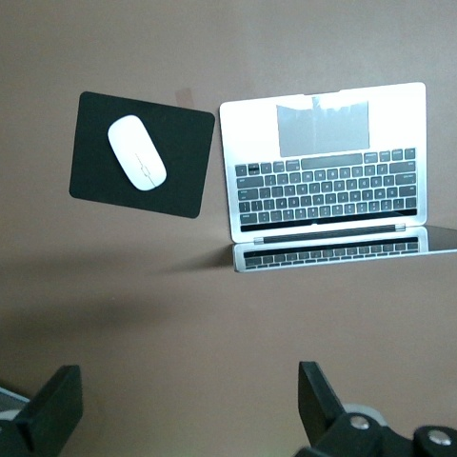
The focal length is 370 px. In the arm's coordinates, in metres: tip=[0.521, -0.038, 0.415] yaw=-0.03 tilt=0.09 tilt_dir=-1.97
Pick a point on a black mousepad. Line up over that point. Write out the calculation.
Black mousepad: at (179, 130)
Spot straight below the gripper: (217, 225)
Offset right in the picture ~ -0.054 m
Offset up in the picture ~ 0.144 m
Picture right, in the arm's axes = (cos(yaw), sin(yaw)) = (cos(-0.03), sin(-0.03)) = (1.000, -0.030)
Picture up, in the arm's axes = (-sin(yaw), cos(yaw)) = (0.030, 1.000)
Move = offset right * picture right + offset up * picture up = -0.054 * (1.000, -0.030) + 0.144 * (0.030, 1.000) = (-0.050, 0.146) m
Target = tip + move = (0.521, -0.038) + (-0.050, 0.146) = (0.471, 0.108) m
Length of the move = sqrt((-0.050)**2 + 0.146**2) = 0.154 m
Lined up already (within 0.02 m)? 0.154 >= 0.02, so no
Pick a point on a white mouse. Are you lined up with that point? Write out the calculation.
White mouse: at (130, 142)
Spot straight below the gripper: (217, 225)
Offset right in the picture ~ -0.123 m
Offset up in the picture ~ 0.127 m
Picture right, in the arm's axes = (cos(yaw), sin(yaw)) = (cos(-0.03), sin(-0.03)) = (1.000, -0.030)
Picture up, in the arm's axes = (-sin(yaw), cos(yaw)) = (0.030, 1.000)
Move = offset right * picture right + offset up * picture up = -0.123 * (1.000, -0.030) + 0.127 * (0.030, 1.000) = (-0.119, 0.131) m
Target = tip + move = (0.521, -0.038) + (-0.119, 0.131) = (0.402, 0.093) m
Length of the move = sqrt((-0.119)**2 + 0.131**2) = 0.177 m
Lined up (within 0.02 m)? 0.177 >= 0.02, so no
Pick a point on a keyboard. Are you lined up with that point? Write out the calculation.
Keyboard: at (289, 192)
Spot straight below the gripper: (217, 225)
Offset right in the picture ~ 0.111 m
Offset up in the picture ~ 0.048 m
Picture right, in the arm's axes = (cos(yaw), sin(yaw)) = (cos(-0.03), sin(-0.03)) = (1.000, -0.030)
Picture up, in the arm's axes = (-sin(yaw), cos(yaw)) = (0.030, 1.000)
Move = offset right * picture right + offset up * picture up = 0.111 * (1.000, -0.030) + 0.048 * (0.030, 1.000) = (0.112, 0.045) m
Target = tip + move = (0.521, -0.038) + (0.112, 0.045) = (0.633, 0.007) m
Length of the move = sqrt(0.112**2 + 0.045**2) = 0.121 m
Lined up (within 0.02 m)? 0.121 >= 0.02, so no
